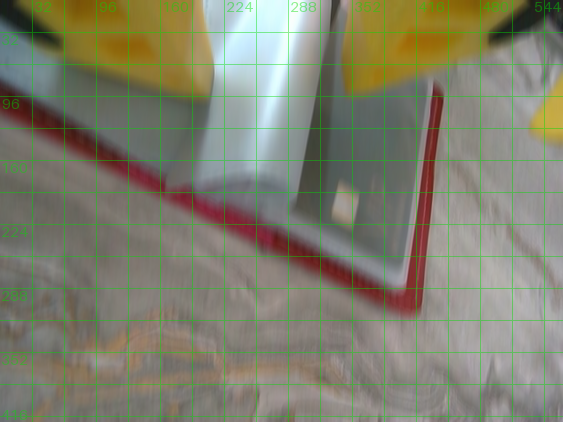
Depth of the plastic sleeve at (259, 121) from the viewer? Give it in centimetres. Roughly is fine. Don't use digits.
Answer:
seven centimetres
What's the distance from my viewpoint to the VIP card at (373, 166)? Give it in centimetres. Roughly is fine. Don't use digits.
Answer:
eleven centimetres
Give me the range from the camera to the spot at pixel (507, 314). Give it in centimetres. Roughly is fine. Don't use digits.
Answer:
sixteen centimetres
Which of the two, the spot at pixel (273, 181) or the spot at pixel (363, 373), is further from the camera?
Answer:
the spot at pixel (363, 373)
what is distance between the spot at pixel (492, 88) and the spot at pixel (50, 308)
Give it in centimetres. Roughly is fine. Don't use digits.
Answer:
twenty-four centimetres
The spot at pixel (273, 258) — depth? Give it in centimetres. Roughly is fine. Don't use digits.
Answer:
ten centimetres
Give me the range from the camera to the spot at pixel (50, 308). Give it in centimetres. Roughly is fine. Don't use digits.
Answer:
seven centimetres
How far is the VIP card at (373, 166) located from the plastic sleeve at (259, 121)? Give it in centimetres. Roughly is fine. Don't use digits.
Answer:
five centimetres
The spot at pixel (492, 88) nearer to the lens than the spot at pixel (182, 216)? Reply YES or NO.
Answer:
NO
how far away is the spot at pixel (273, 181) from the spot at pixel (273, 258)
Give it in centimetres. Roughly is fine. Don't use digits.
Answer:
three centimetres
